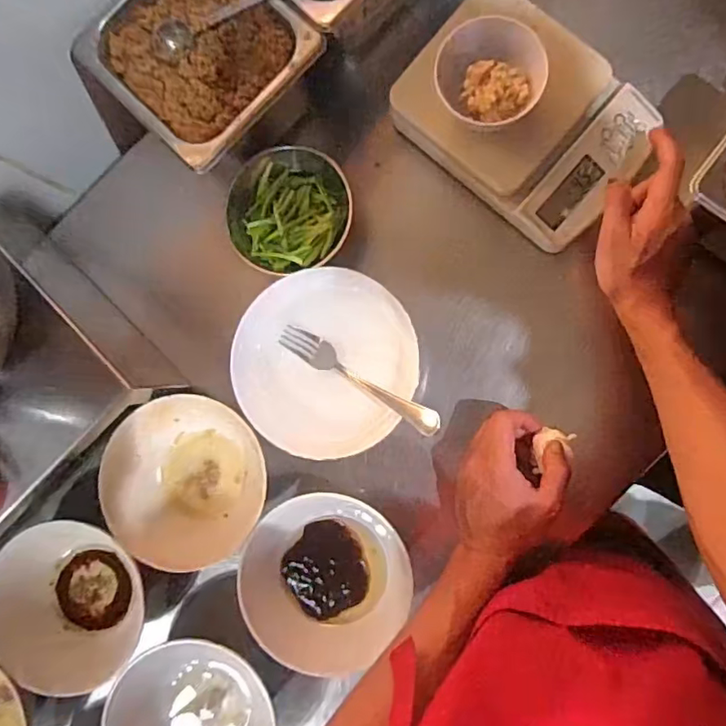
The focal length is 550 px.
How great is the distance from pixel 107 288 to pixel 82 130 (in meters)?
0.201

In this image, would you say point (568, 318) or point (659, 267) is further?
point (568, 318)

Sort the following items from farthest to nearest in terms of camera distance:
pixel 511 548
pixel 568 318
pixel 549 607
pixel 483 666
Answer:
pixel 568 318 → pixel 511 548 → pixel 549 607 → pixel 483 666

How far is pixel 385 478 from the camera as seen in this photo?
540mm

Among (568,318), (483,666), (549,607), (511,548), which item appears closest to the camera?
(483,666)

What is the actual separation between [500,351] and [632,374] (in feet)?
0.406

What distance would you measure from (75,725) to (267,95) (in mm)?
642

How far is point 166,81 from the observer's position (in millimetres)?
488

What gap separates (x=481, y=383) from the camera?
1.766ft

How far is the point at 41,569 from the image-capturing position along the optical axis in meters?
0.553

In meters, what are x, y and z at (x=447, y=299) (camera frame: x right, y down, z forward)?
(0.087, -0.064, 0.544)

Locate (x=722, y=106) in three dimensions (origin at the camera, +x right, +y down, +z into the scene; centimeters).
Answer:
(34.5, -24.6, 48.8)

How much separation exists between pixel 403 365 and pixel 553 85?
28.7 cm

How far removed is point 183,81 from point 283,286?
197 mm

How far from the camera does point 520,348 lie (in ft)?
1.709

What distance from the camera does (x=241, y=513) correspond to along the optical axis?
0.559 metres

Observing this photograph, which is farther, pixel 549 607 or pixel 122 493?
pixel 122 493

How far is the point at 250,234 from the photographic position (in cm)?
54.6

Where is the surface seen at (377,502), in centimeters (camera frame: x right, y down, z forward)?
(1.6, 13.5, 53.7)

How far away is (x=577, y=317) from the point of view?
1.628ft

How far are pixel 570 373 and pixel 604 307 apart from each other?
0.223ft

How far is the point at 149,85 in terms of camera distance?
491 mm
